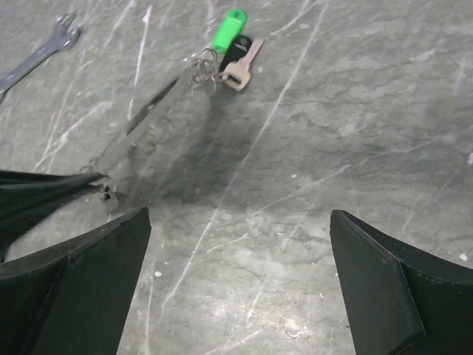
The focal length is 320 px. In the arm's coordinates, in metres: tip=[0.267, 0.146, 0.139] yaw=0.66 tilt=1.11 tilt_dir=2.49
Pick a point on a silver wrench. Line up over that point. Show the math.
Silver wrench: pixel (65, 37)
Spot straight below the gripper: (317, 223)
Offset right in the picture ≈ -0.338 m
Offset up in the picture ≈ 0.256 m
Picture right, in the arm's axes = (cos(yaw), sin(yaw)) = (cos(0.66), sin(0.66)) = (0.790, 0.613)
Picture up, in the arm's axes = (-sin(yaw), cos(yaw)) = (-0.613, 0.790)
Move = offset right × picture right + offset up × picture up = -0.338 × (0.790, 0.613) + 0.256 × (-0.613, 0.790) = (-0.424, -0.005) m
Goal = tip + move = (0.267, 0.146) + (-0.424, -0.005) = (-0.157, 0.141) m
Distance to move = √((-0.424)² + (-0.005)²) = 0.424 m
Lined up to begin with (within 0.02 m)? 0.424 ≥ 0.02, so no
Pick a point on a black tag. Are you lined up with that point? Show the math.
Black tag: pixel (241, 44)
Spot straight below the gripper: (317, 223)
Offset right in the picture ≈ -0.065 m
Offset up in the picture ≈ 0.172 m
Picture right, in the arm's axes = (cos(yaw), sin(yaw)) = (cos(0.66), sin(0.66)) = (0.790, 0.613)
Picture up, in the arm's axes = (-sin(yaw), cos(yaw)) = (-0.613, 0.790)
Move = offset right × picture right + offset up × picture up = -0.065 × (0.790, 0.613) + 0.172 × (-0.613, 0.790) = (-0.157, 0.096) m
Goal = tip + move = (0.267, 0.146) + (-0.157, 0.096) = (0.110, 0.242) m
Distance to move = √((-0.157)² + 0.096²) = 0.184 m
Lined up (within 0.02 m)? 0.184 ≥ 0.02, so no
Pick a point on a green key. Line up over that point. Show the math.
Green key: pixel (234, 20)
Spot straight below the gripper: (317, 223)
Offset right in the picture ≈ -0.070 m
Offset up in the picture ≈ 0.196 m
Picture right, in the arm's axes = (cos(yaw), sin(yaw)) = (cos(0.66), sin(0.66)) = (0.790, 0.613)
Picture up, in the arm's axes = (-sin(yaw), cos(yaw)) = (-0.613, 0.790)
Move = offset right × picture right + offset up × picture up = -0.070 × (0.790, 0.613) + 0.196 × (-0.613, 0.790) = (-0.175, 0.112) m
Goal = tip + move = (0.267, 0.146) + (-0.175, 0.112) = (0.092, 0.258) m
Distance to move = √((-0.175)² + 0.112²) = 0.208 m
Lined up to begin with (within 0.02 m)? 0.208 ≥ 0.02, so no
